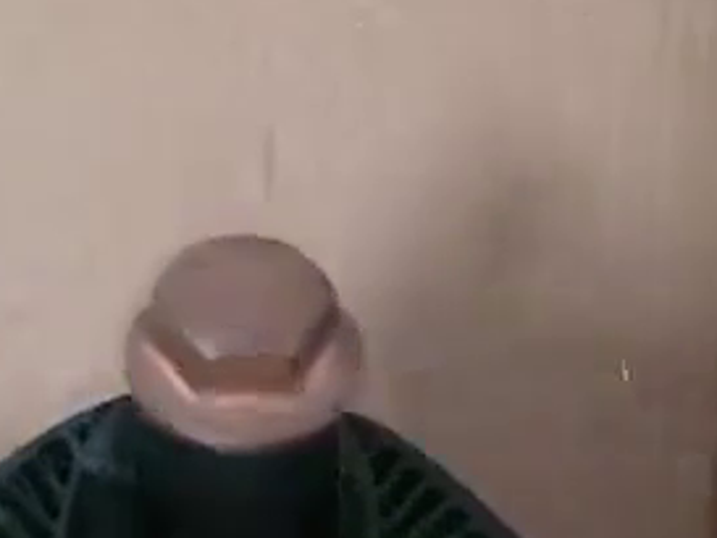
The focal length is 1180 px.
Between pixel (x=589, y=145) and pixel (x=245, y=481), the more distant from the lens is pixel (x=589, y=145).
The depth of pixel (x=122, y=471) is 0.110 m.
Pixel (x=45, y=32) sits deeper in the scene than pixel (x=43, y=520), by 0.099 m.
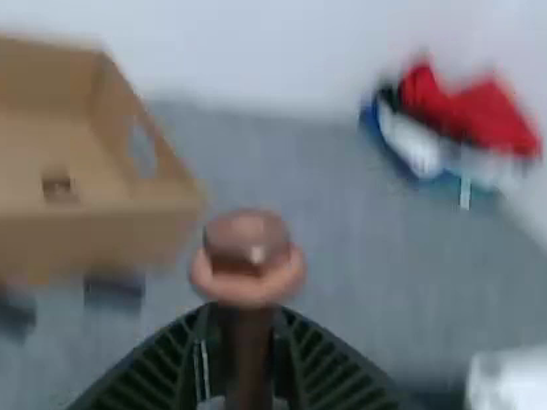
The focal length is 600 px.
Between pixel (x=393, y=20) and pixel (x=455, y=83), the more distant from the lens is pixel (x=455, y=83).
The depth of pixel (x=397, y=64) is 0.740 m.
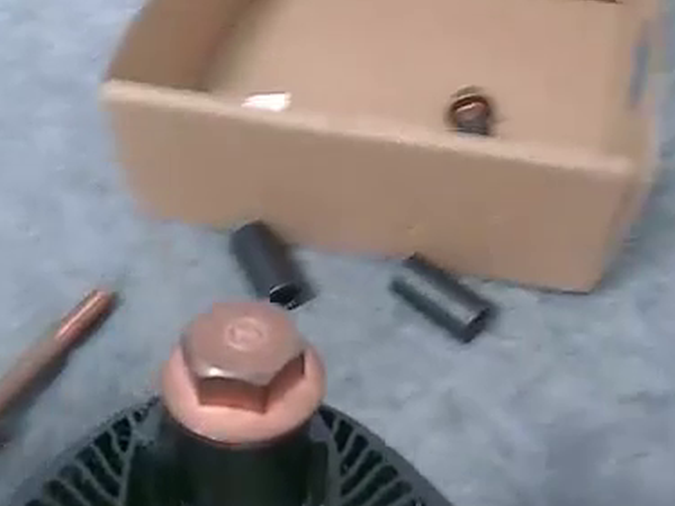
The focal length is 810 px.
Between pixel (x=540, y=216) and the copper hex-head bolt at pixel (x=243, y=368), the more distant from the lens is pixel (x=540, y=216).
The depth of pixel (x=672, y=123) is 0.368 m.
